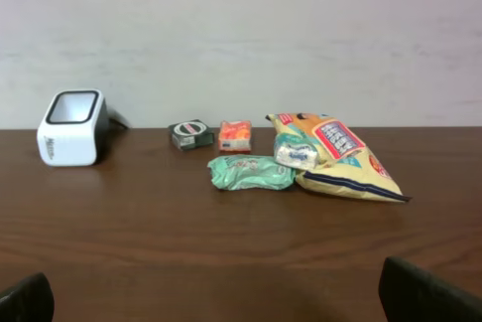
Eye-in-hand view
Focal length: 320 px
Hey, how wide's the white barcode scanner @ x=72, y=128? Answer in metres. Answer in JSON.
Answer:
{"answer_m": 0.101}
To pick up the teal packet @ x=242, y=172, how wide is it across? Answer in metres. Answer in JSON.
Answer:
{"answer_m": 0.042}
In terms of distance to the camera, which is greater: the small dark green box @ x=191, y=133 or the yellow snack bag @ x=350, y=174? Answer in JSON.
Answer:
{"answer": "small dark green box"}
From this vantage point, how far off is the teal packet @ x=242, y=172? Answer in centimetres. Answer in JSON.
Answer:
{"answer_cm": 41.4}
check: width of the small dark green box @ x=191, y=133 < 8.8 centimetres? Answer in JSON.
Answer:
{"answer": true}
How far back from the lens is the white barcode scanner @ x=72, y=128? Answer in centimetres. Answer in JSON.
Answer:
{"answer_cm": 46.9}
